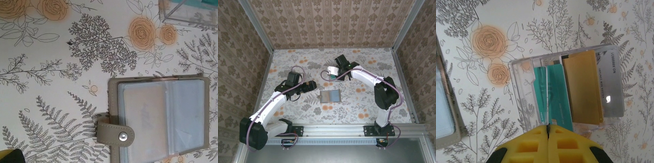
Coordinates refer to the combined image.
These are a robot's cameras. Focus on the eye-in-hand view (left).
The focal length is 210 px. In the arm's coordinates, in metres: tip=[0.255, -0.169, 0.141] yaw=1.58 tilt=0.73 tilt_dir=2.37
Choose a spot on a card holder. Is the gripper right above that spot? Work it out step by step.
Card holder: pixel (161, 122)
Where the gripper would land: (55, 122)
Error right in the picture: about 0.126 m
Error up in the picture: about -0.010 m
Picture right, in the arm's axes = (cos(yaw), sin(yaw)) = (cos(1.58), sin(1.58)) = (-0.009, 1.000)
Picture up, in the arm's axes = (-sin(yaw), cos(yaw)) = (-1.000, -0.009)
Move = error right * picture right + error up * picture up = 0.126 * (-0.009, 1.000) + (-0.010) * (-1.000, -0.009) = (0.009, 0.126) m
Target = tip + move = (0.255, -0.169) + (0.009, 0.126) = (0.264, -0.043) m
Length of the move = sqrt(0.009^2 + 0.126^2) = 0.126 m
Lined up (within 0.02 m)? 0.126 >= 0.02, so no
